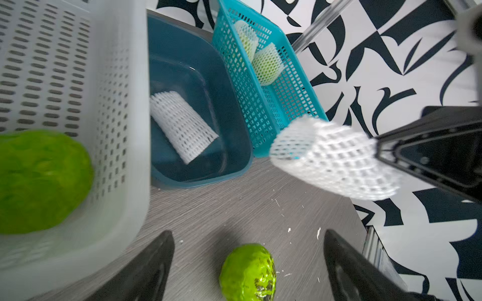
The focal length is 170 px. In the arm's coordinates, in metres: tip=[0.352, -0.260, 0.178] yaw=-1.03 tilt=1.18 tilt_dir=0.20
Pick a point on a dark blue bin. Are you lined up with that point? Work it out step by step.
Dark blue bin: pixel (186, 65)
Going straight down, the gripper lands at: (160, 254)
Error right in the image ≈ -0.035 m, after correcting for the viewing angle (in raw pixels, the point is right of the landing spot)
Error up in the image ≈ 0.293 m
Image right, in the arm's axes = (cos(yaw), sin(yaw)) = (cos(-1.03), sin(-1.03)) = (0.515, -0.857)
Image up, in the arm's axes = (-sin(yaw), cos(yaw)) = (0.857, 0.515)
Move = error right · image right + error up · image up = -0.035 · (0.515, -0.857) + 0.293 · (0.857, 0.515) = (0.233, 0.181) m
New position = tip + move = (0.352, -0.260) + (0.233, 0.181) = (0.585, -0.079) m
Length of the move = √(0.233² + 0.181²) = 0.295 m
Lined up (within 0.02 m)? 0.295 ≥ 0.02, so no
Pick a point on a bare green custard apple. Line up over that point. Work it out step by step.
Bare green custard apple: pixel (46, 166)
Going straight down, the gripper lands at: (160, 254)
Error right in the image ≈ -0.109 m
Error up in the image ≈ 0.043 m
Image right, in the arm's axes = (cos(yaw), sin(yaw)) = (cos(-1.03), sin(-1.03)) = (0.515, -0.857)
Image up, in the arm's axes = (-sin(yaw), cos(yaw)) = (0.857, 0.515)
Move = error right · image right + error up · image up = -0.109 · (0.515, -0.857) + 0.043 · (0.857, 0.515) = (-0.019, 0.116) m
New position = tip + move = (0.352, -0.260) + (-0.019, 0.116) = (0.333, -0.144) m
Length of the move = √((-0.019)² + 0.116²) = 0.118 m
Lined up to begin with (within 0.02 m)? 0.118 ≥ 0.02, so no
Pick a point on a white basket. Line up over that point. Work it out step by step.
White basket: pixel (74, 73)
Going straight down, the gripper lands at: (160, 254)
Error right in the image ≈ -0.153 m
Error up in the image ≈ 0.176 m
Image right, in the arm's axes = (cos(yaw), sin(yaw)) = (cos(-1.03), sin(-1.03)) = (0.515, -0.857)
Image up, in the arm's axes = (-sin(yaw), cos(yaw)) = (0.857, 0.515)
Move = error right · image right + error up · image up = -0.153 · (0.515, -0.857) + 0.176 · (0.857, 0.515) = (0.072, 0.222) m
New position = tip + move = (0.352, -0.260) + (0.072, 0.222) = (0.424, -0.038) m
Length of the move = √(0.072² + 0.222²) = 0.233 m
Lined up to begin with (within 0.02 m)? 0.233 ≥ 0.02, so no
